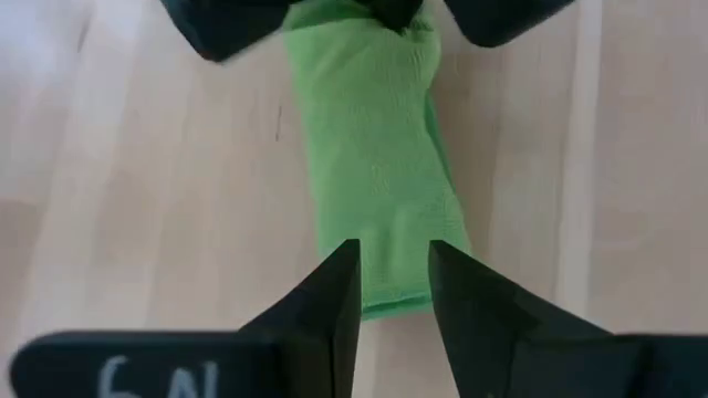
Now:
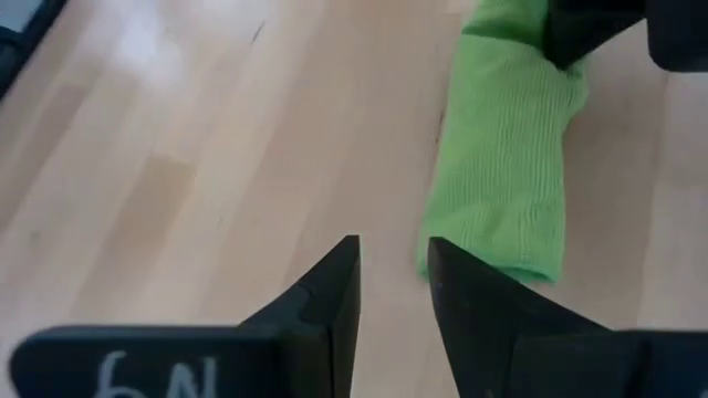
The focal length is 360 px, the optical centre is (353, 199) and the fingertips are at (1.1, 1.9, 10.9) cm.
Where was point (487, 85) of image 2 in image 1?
[328, 85]
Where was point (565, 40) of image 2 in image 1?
[390, 4]
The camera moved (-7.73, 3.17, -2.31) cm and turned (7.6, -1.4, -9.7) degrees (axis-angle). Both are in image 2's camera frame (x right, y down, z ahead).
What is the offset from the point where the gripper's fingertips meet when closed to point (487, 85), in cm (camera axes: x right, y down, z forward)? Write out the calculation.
Same point in image 1: (328, 85)
Lens distortion: small
Corrected for the turn = (328, 85) rotated by (-7.6, 1.4, 9.7) degrees = (352, 134)
Disparity in x = 352 - 487 = -135 px
Pixels from centre = 352 - 353 = -1 px
Depth = (focal length · move right - pixels from centre · move ahead) / disparity = (360 · (-7.73) - (-1) · (-2.31)) / (-135) = (-2782.8 - 2.31) / (-135) = -2785.11 / (-135) = 20.6 cm
Right of the camera = (x - centre x) · depth / focal length = (487 - 353) · 20.6 / 360 = 7.7 cm
Down from the camera = (y - centre y) · depth / focal length = (85 - 199) · 20.6 / 360 = -6.5 cm
Offset = (right, down, depth) - fingertips = (7.7, -6.5, 20.6) - (1.1, 1.9, 10.9) = (6.6, -8.4, 9.7) cm
Between the fingers? no
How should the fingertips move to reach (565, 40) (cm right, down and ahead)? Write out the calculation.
Same point in image 1: (390, 4)
Lens distortion: small
Corrected for the turn = (390, 4) rotated by (-7.6, 1.4, 9.7) degrees = (423, 70)
Disparity in x = 423 - 565 = -142 px
Pixels from centre = 423 - 353 = 70 px
Depth = (focal length · move right - pixels from centre · move ahead) / disparity = (360 · (-7.73) - 70 · (-2.31)) / (-142) = (-2782.8 - (-161.7)) / (-142) = -2621.1 / (-142) = 18.5 cm
Right of the camera ≈ 11.0 cm
Down from the camera ≈ -8.3 cm
Offset = (right, down, depth) - fingertips = (11.0, -8.3, 18.5) - (1.1, 1.9, 10.9) = (9.9, -10.2, 7.6) cm
Between the fingers? no
